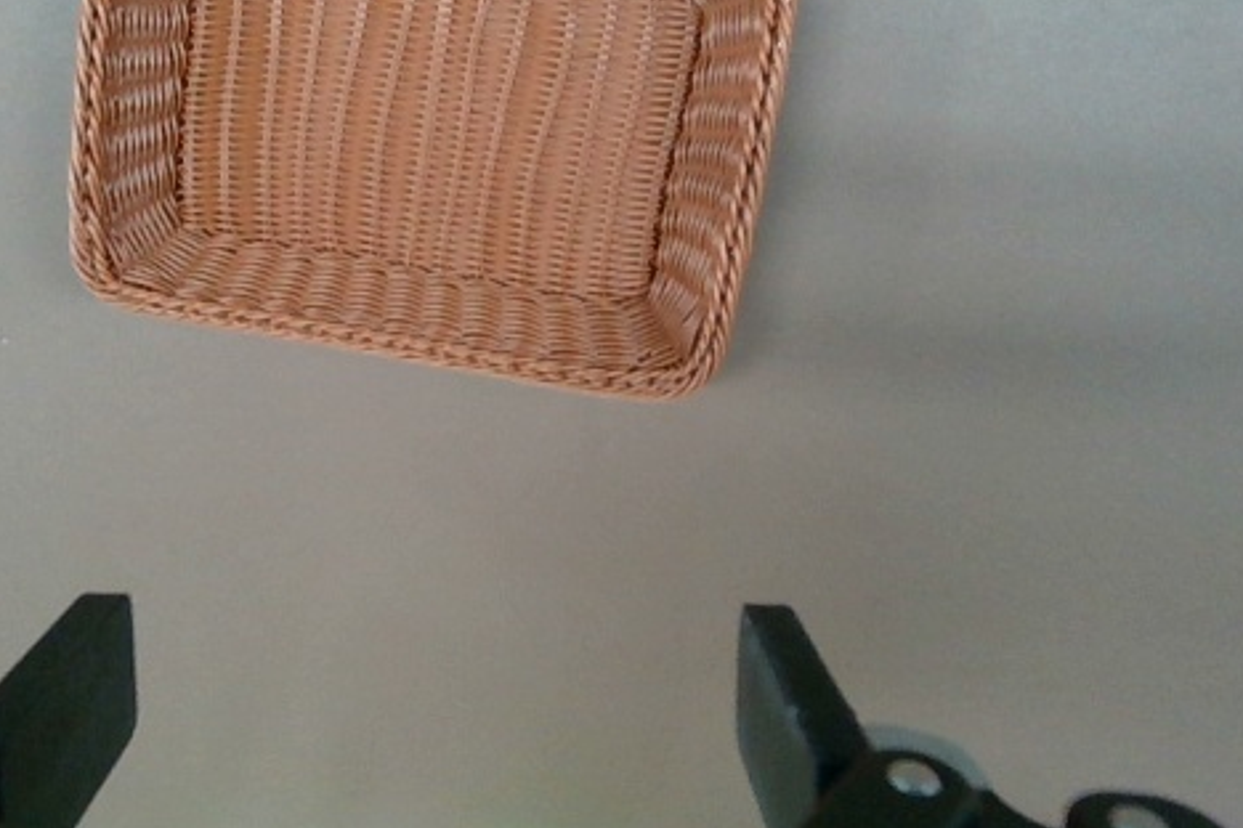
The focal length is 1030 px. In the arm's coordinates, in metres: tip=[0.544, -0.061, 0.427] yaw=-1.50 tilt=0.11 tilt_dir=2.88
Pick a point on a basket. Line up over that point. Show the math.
Basket: at (415, 107)
Spot straight below the gripper: (511, 239)
Gap right in the picture ≈ -0.051 m
Gap up in the picture ≈ 0.074 m
Picture right, in the arm's axes = (cos(yaw), sin(yaw)) = (cos(-1.50), sin(-1.50)) = (0.071, -0.997)
Picture up, in the arm's axes = (-sin(yaw), cos(yaw)) = (0.997, 0.071)
Move = gap right · picture right + gap up · picture up = -0.051 · (0.071, -0.997) + 0.074 · (0.997, 0.071) = (0.070, 0.056) m
New position = tip + move = (0.544, -0.061) + (0.070, 0.056) = (0.614, -0.005) m
Length of the move = √(0.070² + 0.056²) = 0.090 m
Lined up to begin with (within 0.02 m)? 0.090 ≥ 0.02, so no
